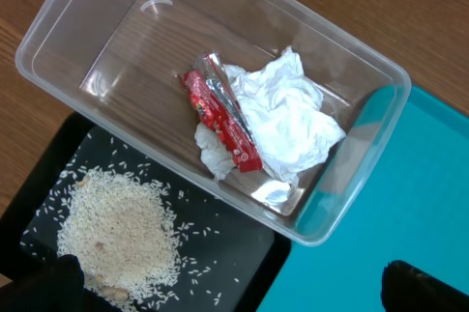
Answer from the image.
hand lateral shift for the red wrapper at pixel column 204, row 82: 3 centimeters left
fingertips to the black tray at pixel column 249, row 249: 28 centimeters
remaining stroke from fingertips to the red wrapper: 25 centimeters
